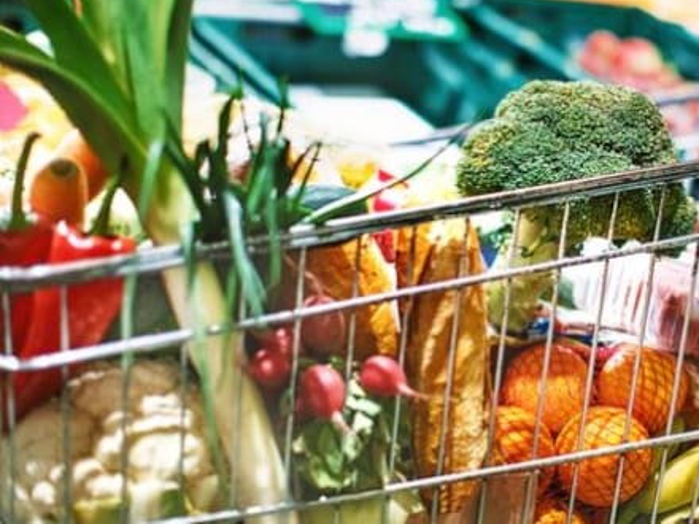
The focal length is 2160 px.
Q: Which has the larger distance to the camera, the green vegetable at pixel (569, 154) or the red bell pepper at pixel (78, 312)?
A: The green vegetable is deeper.
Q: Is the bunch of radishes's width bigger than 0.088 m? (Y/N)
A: Y.
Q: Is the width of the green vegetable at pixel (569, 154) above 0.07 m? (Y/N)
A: Y.
